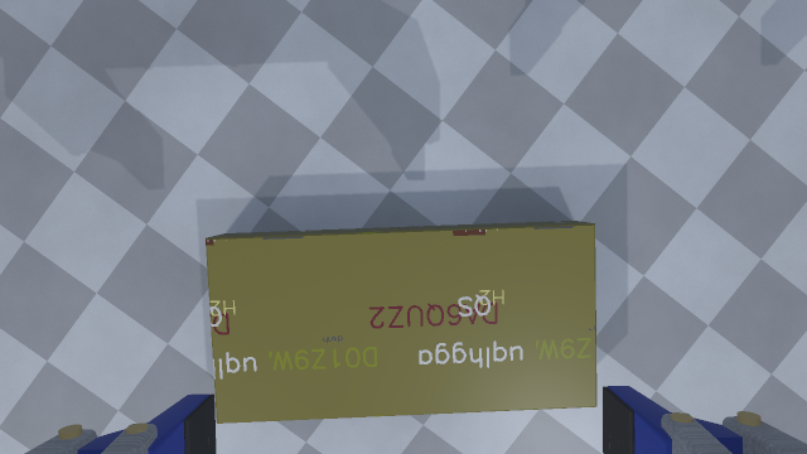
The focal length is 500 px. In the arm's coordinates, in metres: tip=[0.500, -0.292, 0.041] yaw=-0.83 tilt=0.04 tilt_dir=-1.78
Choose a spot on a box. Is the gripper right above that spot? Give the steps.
Box: pixel (402, 320)
Where the gripper would land: (402, 332)
Error right in the image ≈ 0.000 m
Error up in the image ≈ 0.006 m
Image right, in the arm's axes = (cos(yaw), sin(yaw)) = (cos(-0.83), sin(-0.83)) = (0.675, -0.738)
Image up, in the arm's axes = (-sin(yaw), cos(yaw)) = (0.738, 0.675)
Move = error right × image right + error up × image up = 0.000 × (0.675, -0.738) + 0.006 × (0.738, 0.675) = (0.004, 0.004) m
Goal = tip + move = (0.500, -0.292) + (0.004, 0.004) = (0.504, -0.288) m
Length of the move = √(0.004² + 0.004²) = 0.006 m
Lined up (within 0.02 m)? 0.006 < 0.02, so yes
